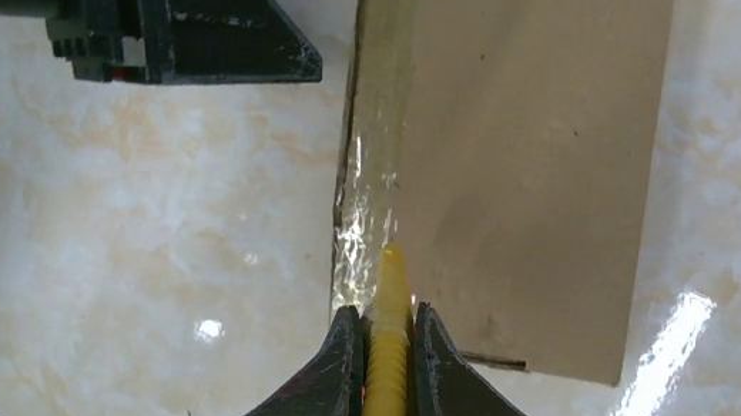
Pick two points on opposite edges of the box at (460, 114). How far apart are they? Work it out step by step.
Actual size ~ 13.4 cm
Edge pixels: (347, 98), (653, 142)
Size in pixels = sqrt((653 - 347)**2 + (142 - 98)**2) = 309 px
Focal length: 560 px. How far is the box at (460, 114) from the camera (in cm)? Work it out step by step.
Distance = focal length * actual size / size in pixels = 560 * 13.4 / 309 = 24.3 cm
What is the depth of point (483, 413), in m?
0.081
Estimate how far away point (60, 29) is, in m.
0.205
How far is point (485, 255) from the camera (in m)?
0.246
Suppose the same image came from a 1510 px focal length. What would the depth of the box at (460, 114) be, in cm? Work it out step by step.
Distance = focal length * actual size / size in pixels = 1510 * 13.4 / 309 = 65.5 cm
